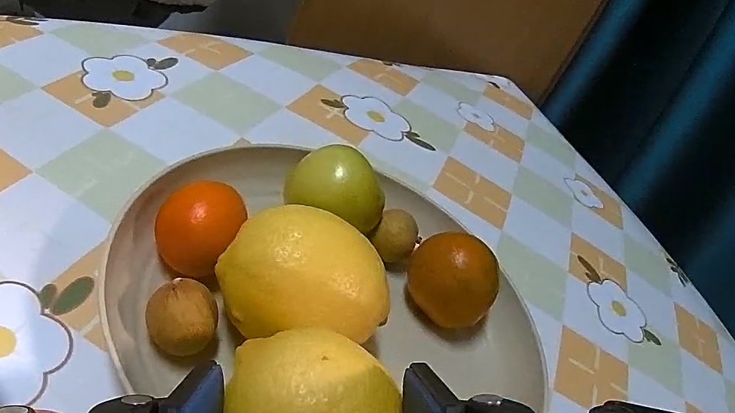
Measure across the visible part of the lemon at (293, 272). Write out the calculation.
True span ≈ 6.2 cm
Edges: (215, 269), (385, 276)
Span in the image = √((385 - 215)² + (276 - 269)²) = 170 px
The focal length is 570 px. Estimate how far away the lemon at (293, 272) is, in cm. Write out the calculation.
Depth = focal length × true span / span in the image = 570 × 6.2 / 170 = 20.8 cm
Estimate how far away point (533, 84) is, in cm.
63.4
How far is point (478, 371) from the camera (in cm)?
25.8
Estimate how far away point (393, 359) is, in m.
0.25
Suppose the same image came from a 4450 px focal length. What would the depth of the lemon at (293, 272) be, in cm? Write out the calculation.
Depth = focal length × true span / span in the image = 4450 × 6.2 / 170 = 162.3 cm
